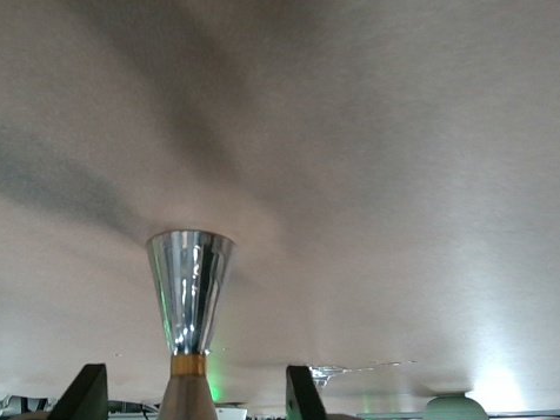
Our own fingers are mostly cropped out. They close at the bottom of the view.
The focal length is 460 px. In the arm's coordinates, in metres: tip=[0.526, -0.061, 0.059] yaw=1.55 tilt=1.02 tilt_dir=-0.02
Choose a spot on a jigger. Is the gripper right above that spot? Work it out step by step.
Jigger: pixel (186, 331)
Spot straight below the gripper: (195, 403)
Error right in the picture ≈ -0.005 m
Error up in the picture ≈ -0.010 m, after correcting for the viewing angle (in raw pixels, the point is above the landing spot)
Picture right, in the arm's axes = (cos(yaw), sin(yaw)) = (cos(1.55), sin(1.55)) = (0.021, 1.000)
Picture up, in the arm's axes = (-sin(yaw), cos(yaw)) = (-1.000, 0.021)
Move = error right * picture right + error up * picture up = -0.005 * (0.021, 1.000) + (-0.010) * (-1.000, 0.021) = (0.010, -0.005) m
Goal = tip + move = (0.526, -0.061) + (0.010, -0.005) = (0.536, -0.066) m
Length of the move = sqrt(0.010^2 + (-0.005)^2) = 0.011 m
Lined up (within 0.02 m)? 0.011 < 0.02, so yes
